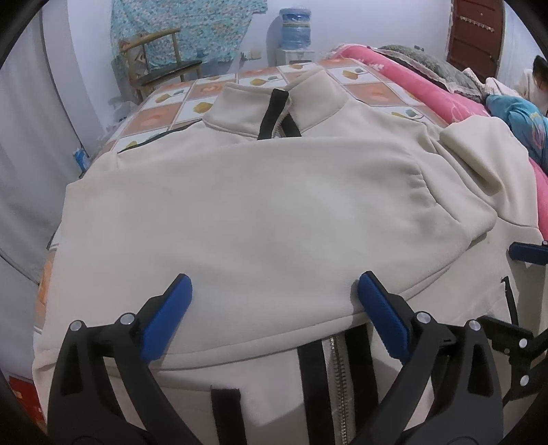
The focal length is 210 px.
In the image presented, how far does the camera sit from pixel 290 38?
1.226 meters

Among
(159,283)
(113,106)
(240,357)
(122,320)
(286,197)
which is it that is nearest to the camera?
(122,320)

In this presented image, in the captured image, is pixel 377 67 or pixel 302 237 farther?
pixel 377 67

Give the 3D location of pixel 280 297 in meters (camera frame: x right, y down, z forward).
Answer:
(0.003, 0.043, 0.109)

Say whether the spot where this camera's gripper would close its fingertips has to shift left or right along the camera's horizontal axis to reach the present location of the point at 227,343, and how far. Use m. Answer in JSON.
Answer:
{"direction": "left", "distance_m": 0.024}

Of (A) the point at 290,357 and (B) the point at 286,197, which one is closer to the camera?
(A) the point at 290,357

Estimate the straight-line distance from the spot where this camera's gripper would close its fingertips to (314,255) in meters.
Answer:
0.028

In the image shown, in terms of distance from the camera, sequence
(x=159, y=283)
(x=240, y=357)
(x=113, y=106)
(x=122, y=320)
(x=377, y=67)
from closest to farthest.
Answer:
(x=122, y=320), (x=240, y=357), (x=159, y=283), (x=377, y=67), (x=113, y=106)

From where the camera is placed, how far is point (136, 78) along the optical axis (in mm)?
1088

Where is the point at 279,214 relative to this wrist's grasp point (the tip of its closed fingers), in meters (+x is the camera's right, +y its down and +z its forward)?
(0.003, -0.037, 0.012)

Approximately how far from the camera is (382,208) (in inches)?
5.65

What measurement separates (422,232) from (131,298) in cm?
20.8

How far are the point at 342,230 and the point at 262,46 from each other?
1.954m

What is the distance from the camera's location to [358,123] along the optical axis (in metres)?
0.209

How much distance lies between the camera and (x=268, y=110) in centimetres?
18.8

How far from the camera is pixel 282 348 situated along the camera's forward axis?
9.0 cm

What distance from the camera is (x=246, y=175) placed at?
0.166 metres

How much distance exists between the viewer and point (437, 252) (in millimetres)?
118

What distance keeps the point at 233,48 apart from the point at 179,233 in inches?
73.81

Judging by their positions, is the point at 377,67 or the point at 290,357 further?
the point at 377,67

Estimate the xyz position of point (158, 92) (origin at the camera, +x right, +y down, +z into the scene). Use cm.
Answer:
(-26.9, -29.0, 36.5)

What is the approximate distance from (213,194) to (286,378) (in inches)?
5.34

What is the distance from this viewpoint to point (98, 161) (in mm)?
176

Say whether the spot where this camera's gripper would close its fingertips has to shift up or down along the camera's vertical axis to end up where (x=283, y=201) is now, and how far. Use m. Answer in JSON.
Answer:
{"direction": "up", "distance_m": 0.047}

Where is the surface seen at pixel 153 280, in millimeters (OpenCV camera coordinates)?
(-78, 40, 115)

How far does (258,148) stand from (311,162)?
0.154 ft

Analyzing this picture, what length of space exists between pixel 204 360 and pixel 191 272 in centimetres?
5.4
